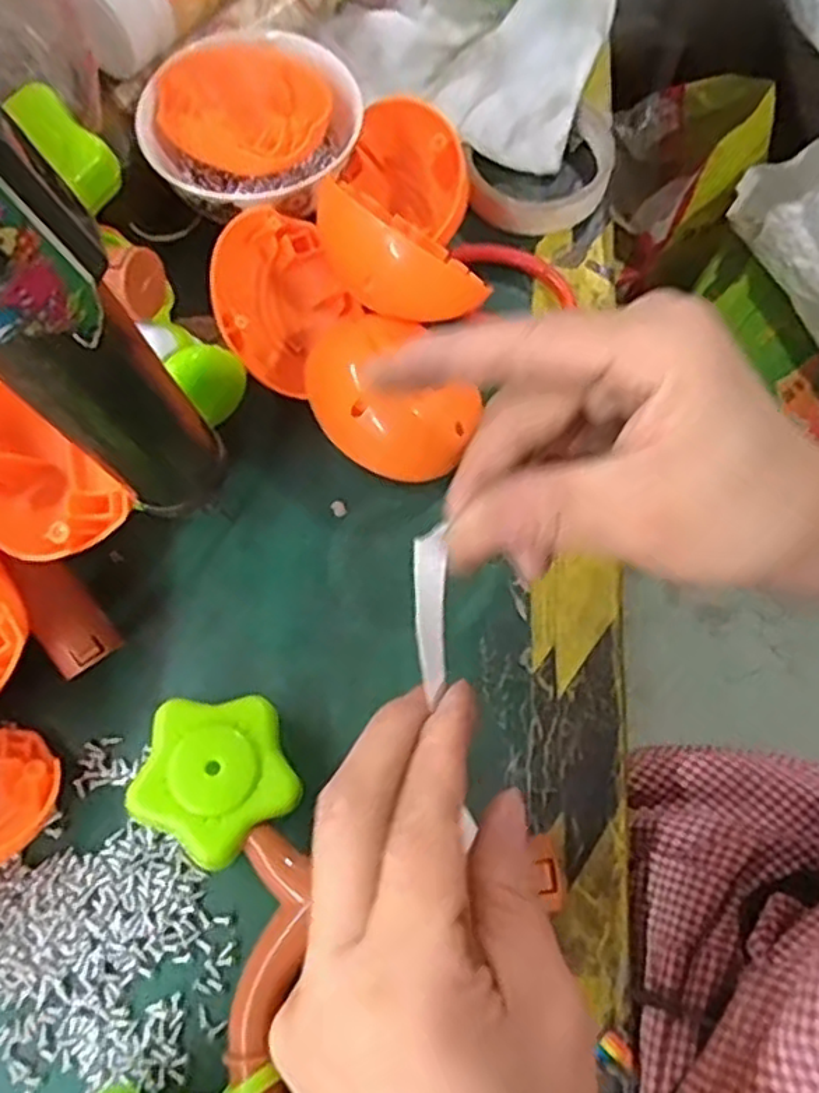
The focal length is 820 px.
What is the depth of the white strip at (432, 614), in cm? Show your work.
Endpoints: (430, 531), (430, 707)
Physical span ≈ 4.6 cm
Apparent span = 707 - 531 = 176 px
Distance from the camera = focal length × physical span / apparent span = 820 × 4.6 / 176 = 21.4 cm
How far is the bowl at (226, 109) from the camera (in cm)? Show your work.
Endpoints: (134, 122), (362, 122)
Physical span ≈ 11.6 cm
Apparent span = 362 - 134 = 228 px
Distance from the camera = focal length × physical span / apparent span = 820 × 11.6 / 228 = 41.7 cm
